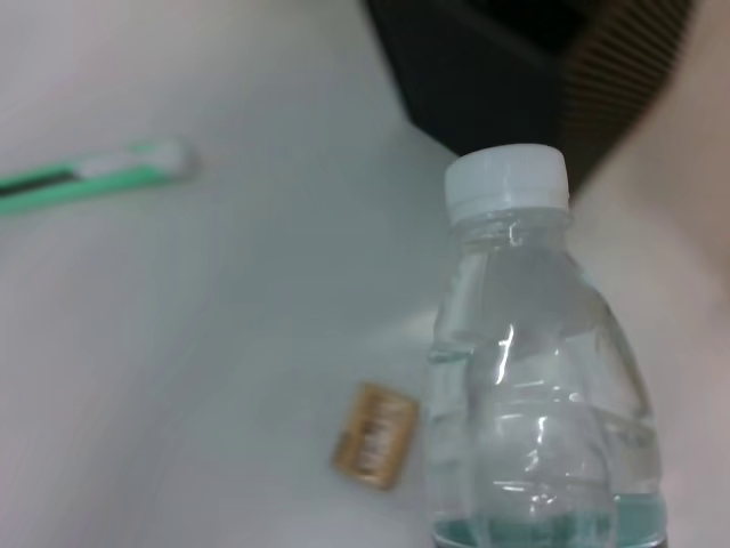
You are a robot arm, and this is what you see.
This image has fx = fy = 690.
Next: point 57,389 or point 408,526, which is closer to the camera?
(A) point 408,526 (B) point 57,389
A
Depth to point 195,248, please.
(A) 6.2 cm (B) 13.3 cm (C) 28.5 cm
C
Need to know if point 575,88 is further from the camera than point 618,110.
(A) Yes (B) No
B
How far is point 357,496 from me, looking through this camera?
(A) 24.6 cm (B) 14.7 cm
A
Tell me the distance between point 357,496 and point 57,389.
(A) 6.3 cm (B) 13.1 cm
B
